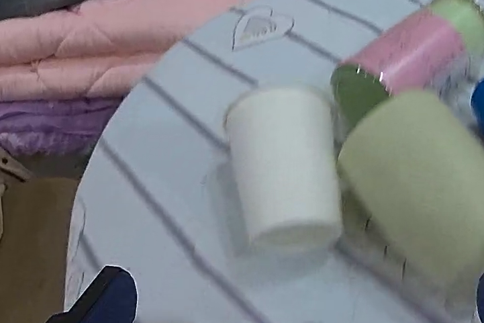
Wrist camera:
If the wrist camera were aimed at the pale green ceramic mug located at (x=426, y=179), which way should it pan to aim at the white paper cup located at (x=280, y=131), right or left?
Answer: left
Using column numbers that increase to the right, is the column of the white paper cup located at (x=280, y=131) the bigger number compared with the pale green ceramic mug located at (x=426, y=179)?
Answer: no
